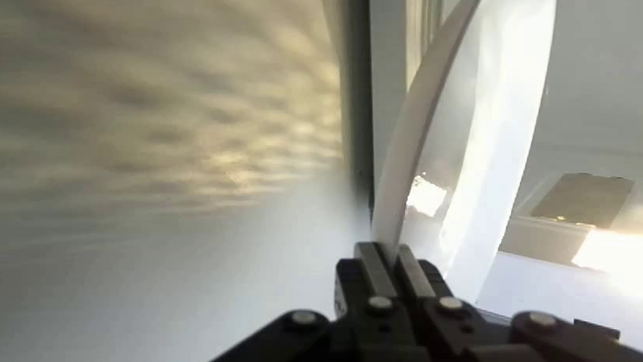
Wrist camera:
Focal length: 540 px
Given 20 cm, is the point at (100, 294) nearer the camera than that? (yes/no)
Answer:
no
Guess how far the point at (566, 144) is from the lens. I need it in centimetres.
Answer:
57.9 cm
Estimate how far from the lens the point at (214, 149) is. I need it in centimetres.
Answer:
29.4 cm
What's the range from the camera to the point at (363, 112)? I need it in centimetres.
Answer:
41.2 cm
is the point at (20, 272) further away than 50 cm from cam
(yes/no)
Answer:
no
